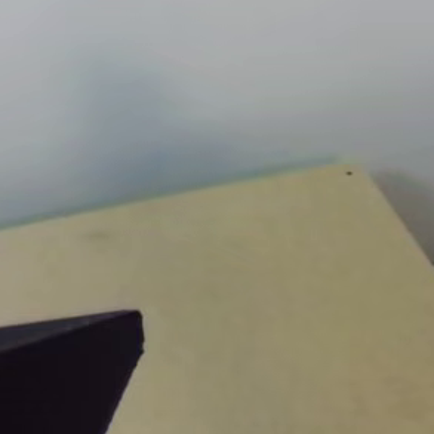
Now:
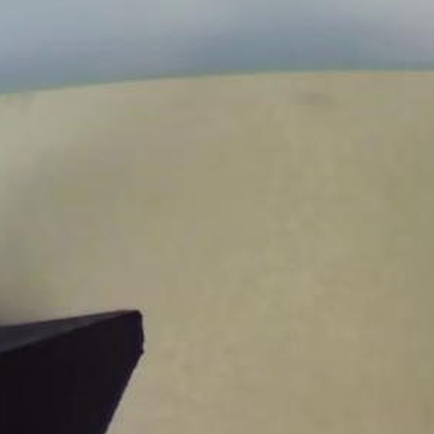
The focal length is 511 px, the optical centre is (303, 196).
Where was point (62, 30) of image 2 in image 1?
out of view
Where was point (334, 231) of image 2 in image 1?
hidden
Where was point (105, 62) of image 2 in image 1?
out of view
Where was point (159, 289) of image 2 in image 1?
out of view
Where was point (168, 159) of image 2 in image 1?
out of view
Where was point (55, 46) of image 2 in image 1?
out of view
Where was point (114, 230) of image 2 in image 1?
out of view
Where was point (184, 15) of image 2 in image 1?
out of view
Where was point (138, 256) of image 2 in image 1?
out of view
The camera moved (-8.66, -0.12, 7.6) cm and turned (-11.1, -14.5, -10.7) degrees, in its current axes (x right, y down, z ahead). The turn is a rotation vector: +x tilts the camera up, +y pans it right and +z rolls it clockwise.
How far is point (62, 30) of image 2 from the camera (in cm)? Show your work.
In image 1: out of view, so can't triangulate
Estimated depth ≈ 46.6 cm
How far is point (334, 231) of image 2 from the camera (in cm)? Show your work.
In image 1: hidden, so can't triangulate
Estimated depth ≈ 37.4 cm
